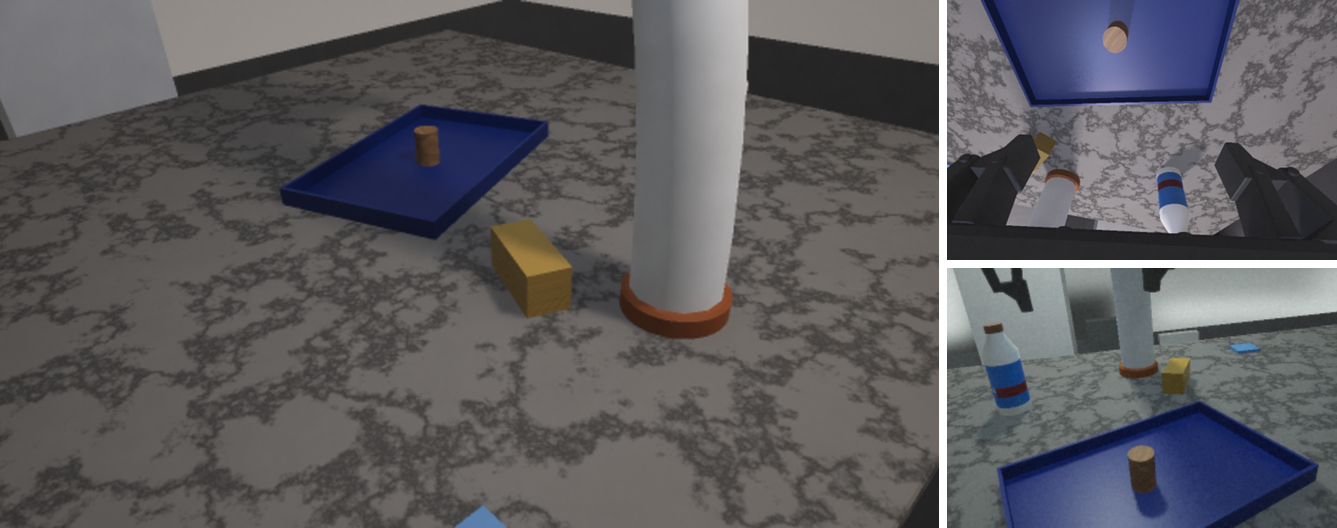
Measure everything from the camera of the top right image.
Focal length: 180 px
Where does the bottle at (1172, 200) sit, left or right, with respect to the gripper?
right
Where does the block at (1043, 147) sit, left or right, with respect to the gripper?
left
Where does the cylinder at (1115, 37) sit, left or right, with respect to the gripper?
left
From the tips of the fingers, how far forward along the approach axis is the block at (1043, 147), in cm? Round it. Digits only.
18
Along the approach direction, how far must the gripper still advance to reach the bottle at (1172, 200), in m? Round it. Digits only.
0.13
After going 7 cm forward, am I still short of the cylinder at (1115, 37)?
Yes.
